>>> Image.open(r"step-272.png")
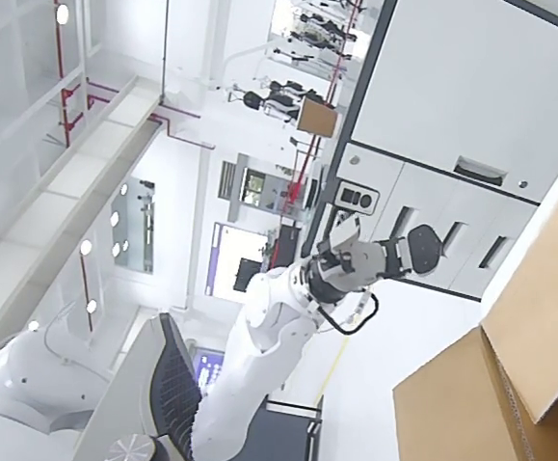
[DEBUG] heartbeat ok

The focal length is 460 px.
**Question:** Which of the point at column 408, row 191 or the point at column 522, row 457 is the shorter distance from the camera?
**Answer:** The point at column 522, row 457

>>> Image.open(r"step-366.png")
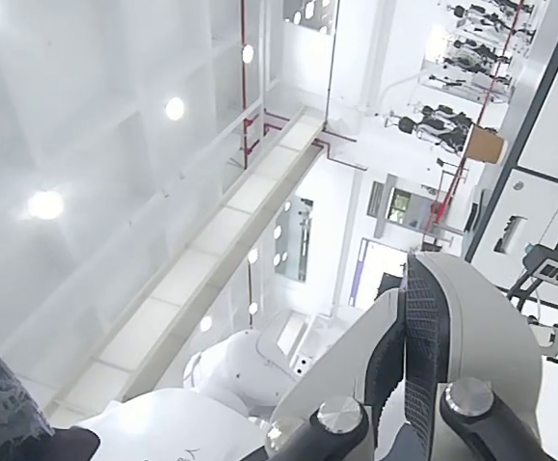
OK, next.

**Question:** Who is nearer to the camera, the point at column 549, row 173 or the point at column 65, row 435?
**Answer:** The point at column 65, row 435

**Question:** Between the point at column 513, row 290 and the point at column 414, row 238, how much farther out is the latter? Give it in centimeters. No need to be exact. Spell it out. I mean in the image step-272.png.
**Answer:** Fifteen centimetres

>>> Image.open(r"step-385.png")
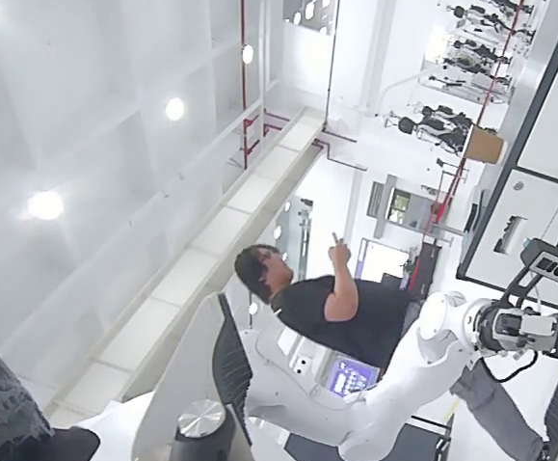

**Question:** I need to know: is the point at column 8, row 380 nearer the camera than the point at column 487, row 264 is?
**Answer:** Yes

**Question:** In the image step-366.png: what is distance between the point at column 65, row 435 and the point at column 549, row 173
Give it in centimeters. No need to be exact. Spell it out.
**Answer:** Eighty-seven centimetres

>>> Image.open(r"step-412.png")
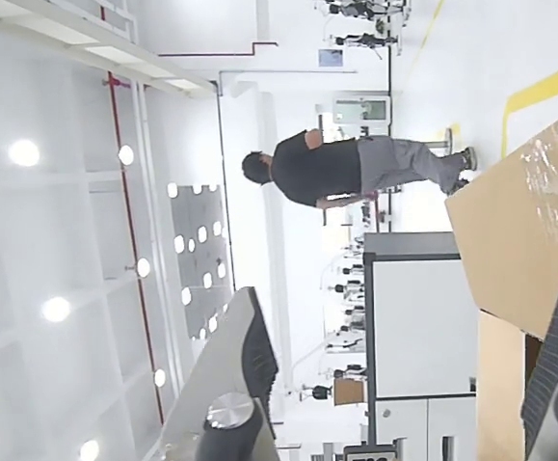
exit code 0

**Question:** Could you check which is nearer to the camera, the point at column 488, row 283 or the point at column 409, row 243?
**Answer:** The point at column 488, row 283

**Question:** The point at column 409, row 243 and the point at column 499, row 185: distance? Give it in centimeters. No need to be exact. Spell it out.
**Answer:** Seventy-seven centimetres

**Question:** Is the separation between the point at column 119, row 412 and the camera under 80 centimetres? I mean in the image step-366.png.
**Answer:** Yes

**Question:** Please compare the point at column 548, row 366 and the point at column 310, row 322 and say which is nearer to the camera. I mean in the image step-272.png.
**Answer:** The point at column 548, row 366

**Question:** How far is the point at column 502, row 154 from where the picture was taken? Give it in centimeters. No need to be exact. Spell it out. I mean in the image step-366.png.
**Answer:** Ninety centimetres

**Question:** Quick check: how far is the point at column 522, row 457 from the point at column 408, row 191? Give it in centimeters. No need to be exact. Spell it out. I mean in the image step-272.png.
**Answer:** Seventy-six centimetres

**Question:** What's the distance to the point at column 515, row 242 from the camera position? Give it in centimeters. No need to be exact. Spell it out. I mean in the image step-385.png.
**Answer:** Ninety-six centimetres

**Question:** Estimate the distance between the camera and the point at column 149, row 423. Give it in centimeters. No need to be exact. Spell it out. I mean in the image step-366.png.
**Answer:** Fifty-three centimetres

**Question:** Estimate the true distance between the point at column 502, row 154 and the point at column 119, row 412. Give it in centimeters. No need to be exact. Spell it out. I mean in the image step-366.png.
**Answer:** Seventy-nine centimetres

